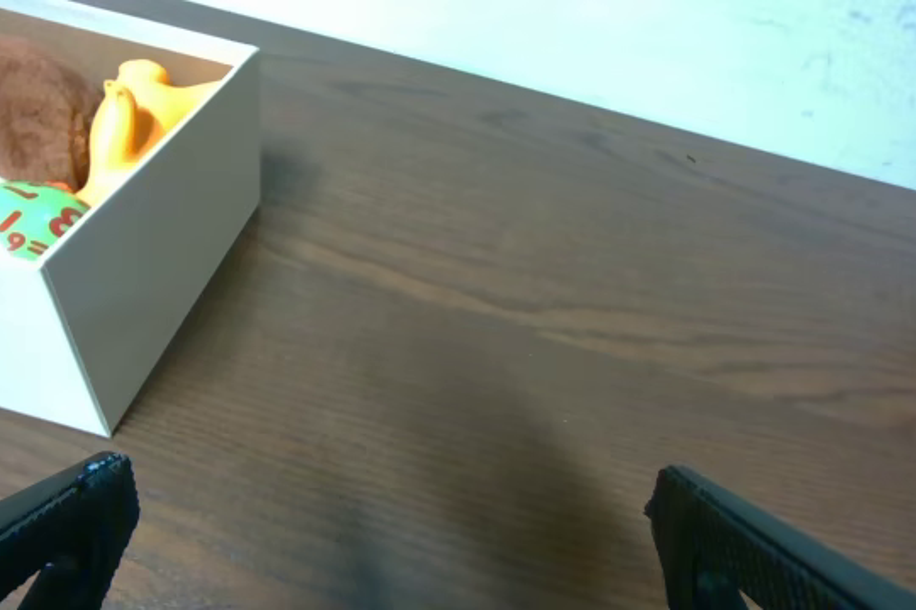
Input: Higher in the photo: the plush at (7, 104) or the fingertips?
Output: the plush at (7, 104)
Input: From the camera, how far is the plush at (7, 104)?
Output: 0.265 metres
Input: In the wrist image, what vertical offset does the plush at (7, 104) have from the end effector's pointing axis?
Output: up: 0.049 metres
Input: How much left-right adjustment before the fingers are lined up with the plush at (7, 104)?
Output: left: 0.187 metres
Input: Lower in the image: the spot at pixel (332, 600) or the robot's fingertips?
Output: the spot at pixel (332, 600)
